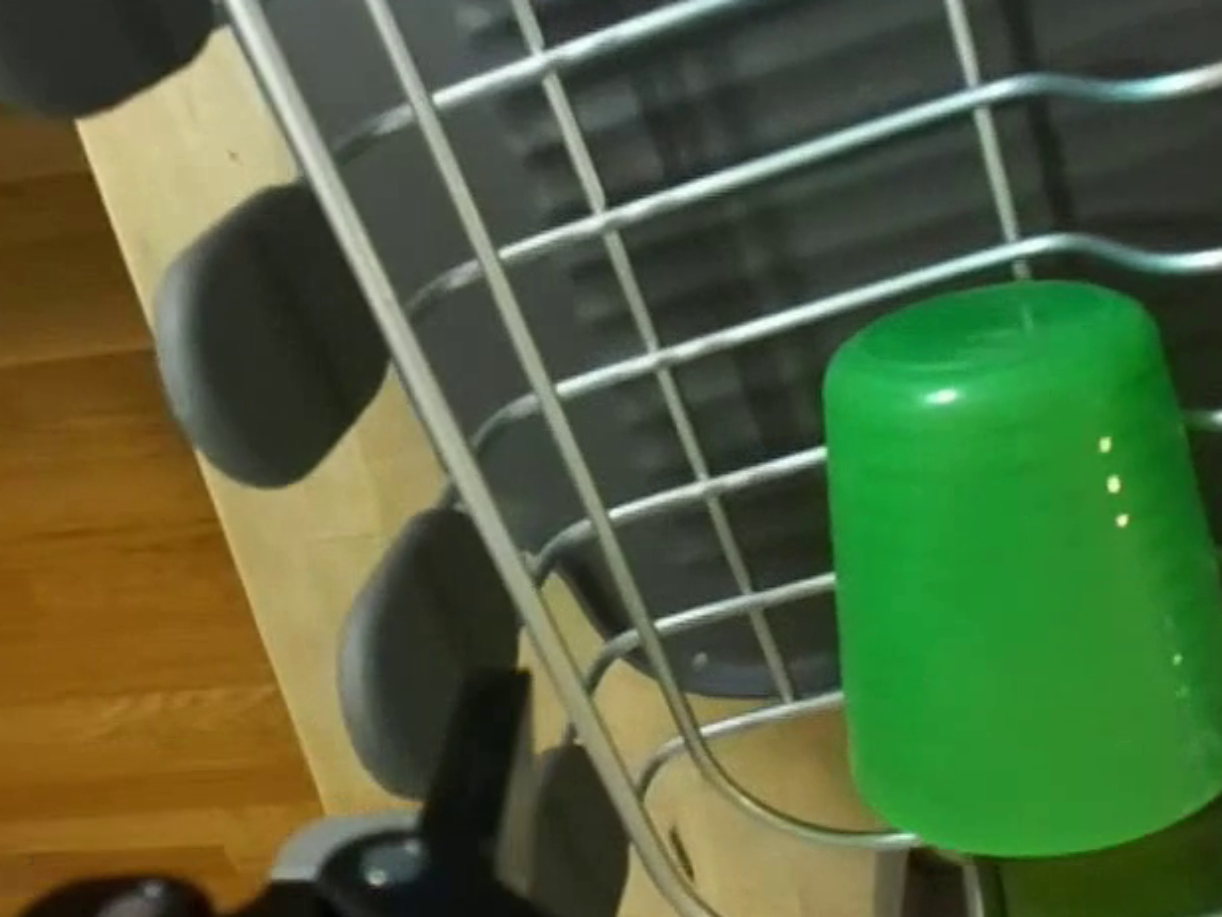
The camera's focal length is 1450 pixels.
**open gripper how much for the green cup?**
6.8 cm.

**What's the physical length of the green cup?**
10.2 cm.

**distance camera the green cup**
24.5 cm.

